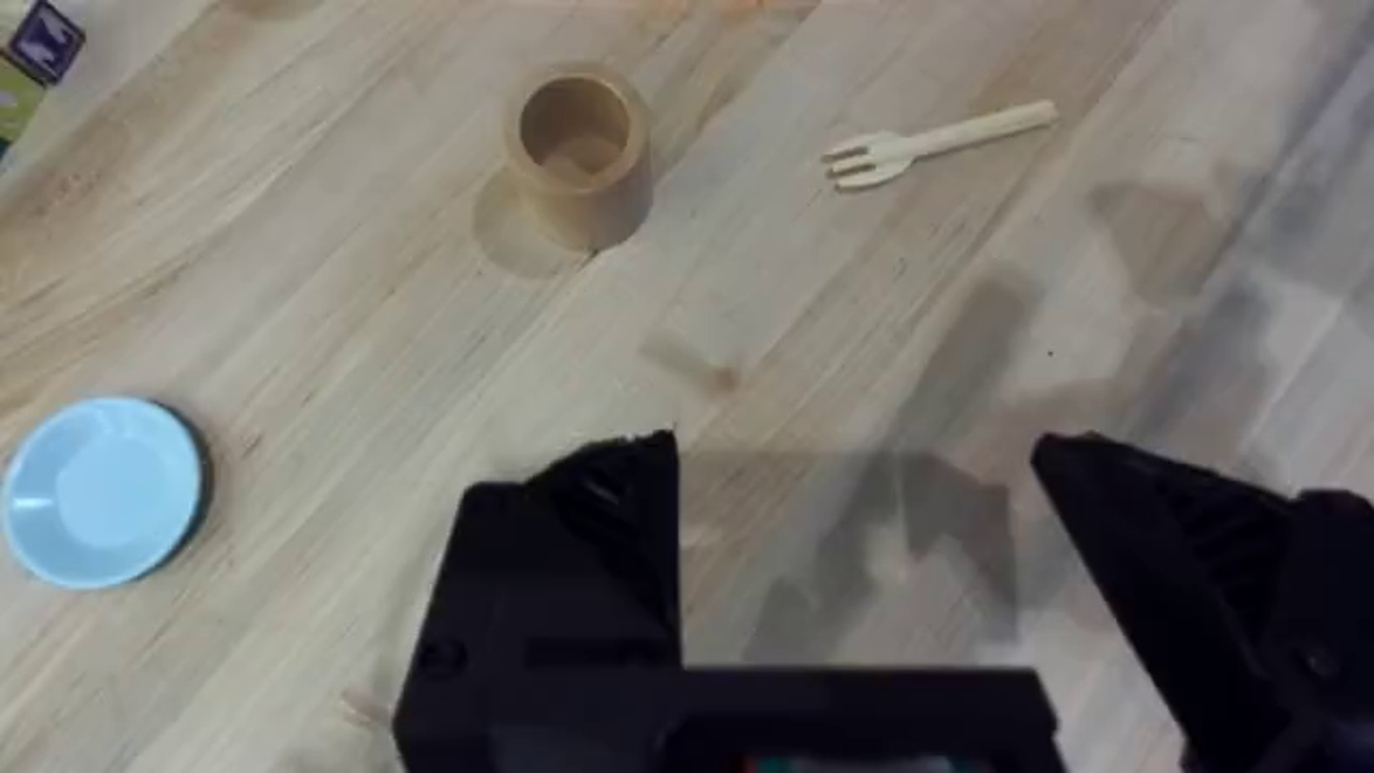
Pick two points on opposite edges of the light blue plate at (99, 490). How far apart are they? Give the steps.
Real size ~ 7.8 cm
Opposite edges: (105, 398), (105, 587)
Apparent size = 587 - 398 = 189 px
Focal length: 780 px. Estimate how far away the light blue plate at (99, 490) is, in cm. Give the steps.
Depth = focal length * real size / apparent size = 780 * 7.8 / 189 = 32.2 cm
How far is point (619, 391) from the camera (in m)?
0.346
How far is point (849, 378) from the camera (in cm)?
34.9
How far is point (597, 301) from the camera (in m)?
0.355
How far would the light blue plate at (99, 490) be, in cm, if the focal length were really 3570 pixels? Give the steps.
Depth = focal length * real size / apparent size = 3570 * 7.8 / 189 = 147.3 cm
